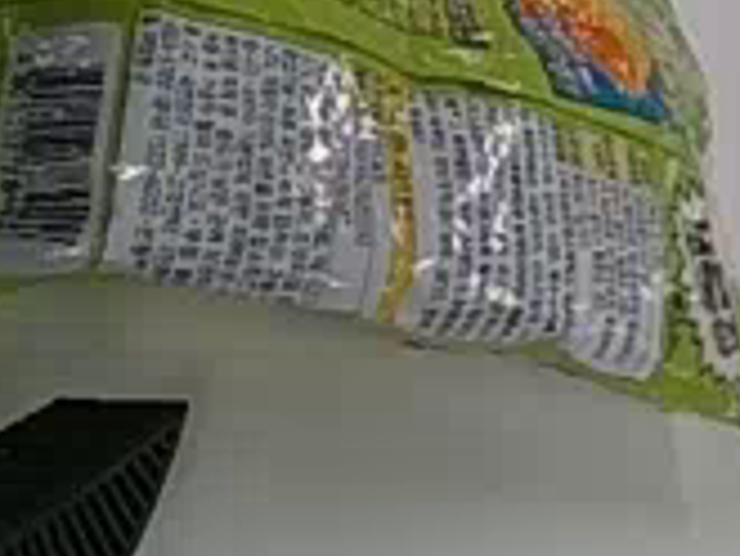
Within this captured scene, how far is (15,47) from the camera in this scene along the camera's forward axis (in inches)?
7.19

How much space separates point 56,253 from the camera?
0.563 feet

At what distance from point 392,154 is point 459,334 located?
40 millimetres

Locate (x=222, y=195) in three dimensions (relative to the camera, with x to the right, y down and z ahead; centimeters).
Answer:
(-2.5, -1.5, 17.8)

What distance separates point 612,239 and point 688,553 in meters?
0.101

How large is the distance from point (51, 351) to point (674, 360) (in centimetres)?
13.9

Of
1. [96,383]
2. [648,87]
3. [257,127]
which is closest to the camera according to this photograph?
[257,127]

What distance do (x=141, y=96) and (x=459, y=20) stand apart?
0.275ft

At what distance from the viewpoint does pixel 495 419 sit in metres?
0.256

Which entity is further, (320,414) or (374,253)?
(320,414)

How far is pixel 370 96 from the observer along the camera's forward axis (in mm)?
198

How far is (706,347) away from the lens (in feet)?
0.780

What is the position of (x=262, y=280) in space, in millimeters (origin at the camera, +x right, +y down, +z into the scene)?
(-19, 0, 184)

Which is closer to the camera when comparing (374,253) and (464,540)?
(374,253)

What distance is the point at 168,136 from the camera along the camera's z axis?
0.176 metres

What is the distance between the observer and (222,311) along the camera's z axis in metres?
0.234

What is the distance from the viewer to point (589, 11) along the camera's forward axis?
0.847 feet

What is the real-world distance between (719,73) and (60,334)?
26.4cm

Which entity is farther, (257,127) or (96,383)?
(96,383)

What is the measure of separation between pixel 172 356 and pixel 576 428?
0.109 m

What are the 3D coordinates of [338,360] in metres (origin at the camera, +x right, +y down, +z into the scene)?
(-0.007, 0.019, 0.242)

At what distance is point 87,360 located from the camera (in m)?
0.217

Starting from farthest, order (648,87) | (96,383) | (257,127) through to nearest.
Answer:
(648,87)
(96,383)
(257,127)
